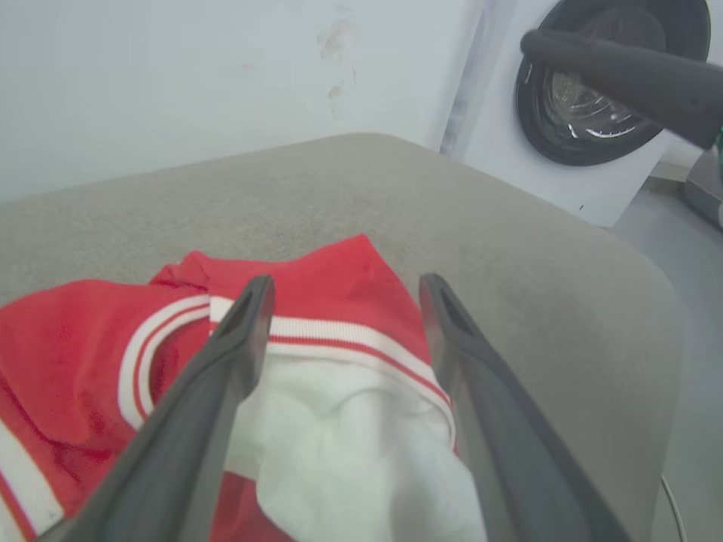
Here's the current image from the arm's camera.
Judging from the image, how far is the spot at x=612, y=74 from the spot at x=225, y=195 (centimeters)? 28.2 cm
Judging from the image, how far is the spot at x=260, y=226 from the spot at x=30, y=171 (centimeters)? 37.6 cm
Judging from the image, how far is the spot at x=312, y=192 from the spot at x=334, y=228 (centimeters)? 6.3 cm
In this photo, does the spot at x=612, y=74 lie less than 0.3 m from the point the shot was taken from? Yep
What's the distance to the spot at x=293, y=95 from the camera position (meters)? 0.655 m
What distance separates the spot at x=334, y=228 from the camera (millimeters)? 307 mm
